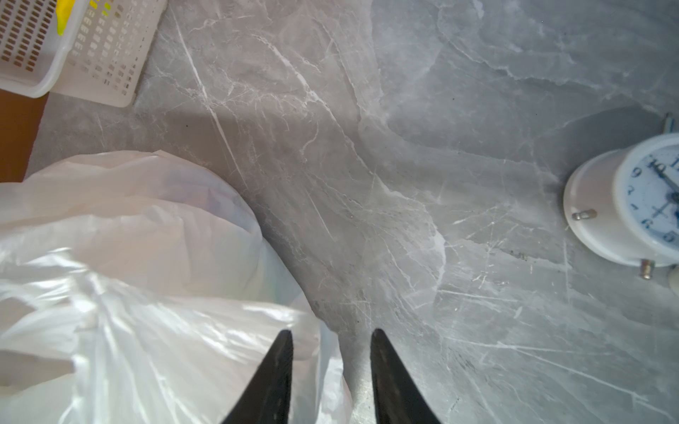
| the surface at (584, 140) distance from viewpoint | 0.210 m |
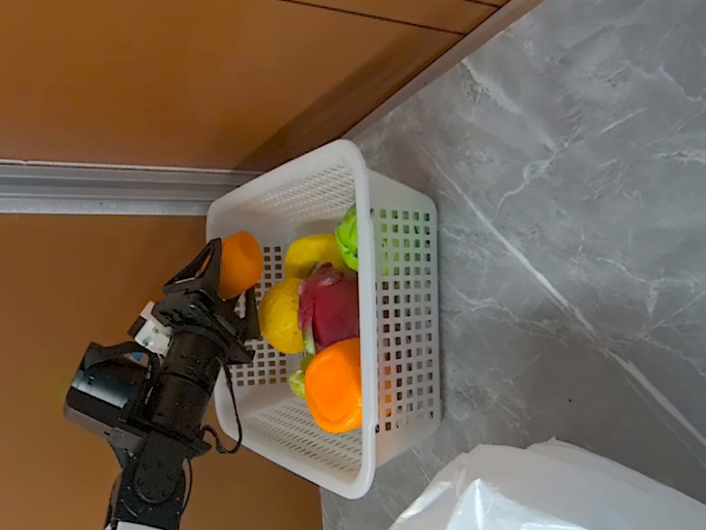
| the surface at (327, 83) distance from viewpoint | 0.601 m |
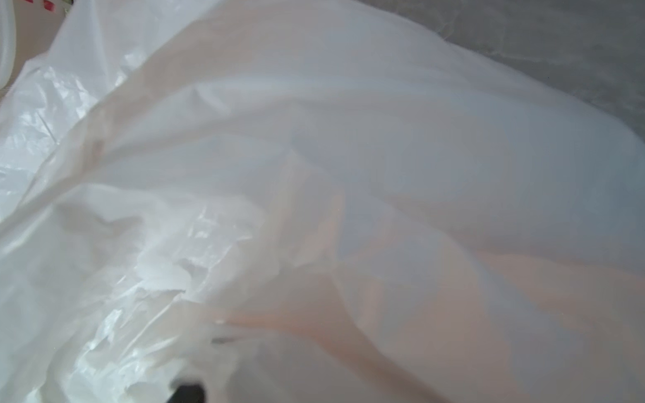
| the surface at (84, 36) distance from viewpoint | 0.095 m |
